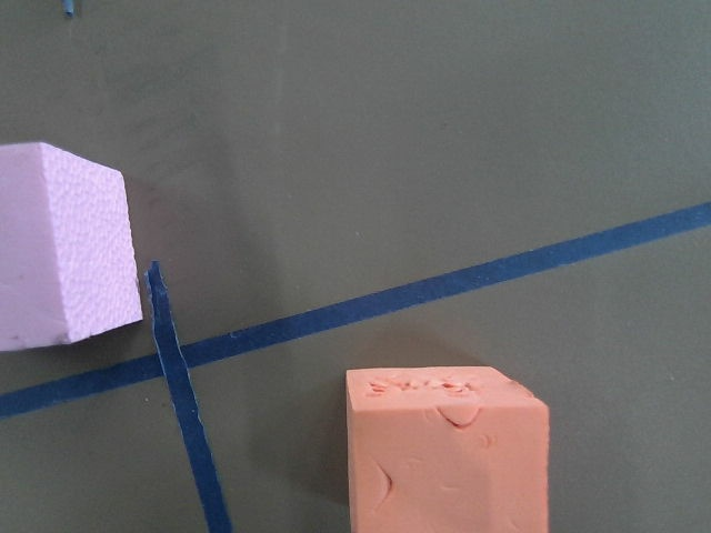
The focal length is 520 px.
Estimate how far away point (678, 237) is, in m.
0.220
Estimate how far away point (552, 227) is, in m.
0.217
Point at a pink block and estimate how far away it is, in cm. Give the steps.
Position in the image: (68, 263)
Edge pixels: (71, 154), (71, 342)
Span in the image = 342 − 154 = 188 px
Actual span ≈ 6.0 cm
Distance = focal length × actual span / span in the image = 520 × 6.0 / 188 = 16.6 cm
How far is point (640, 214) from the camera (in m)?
0.219
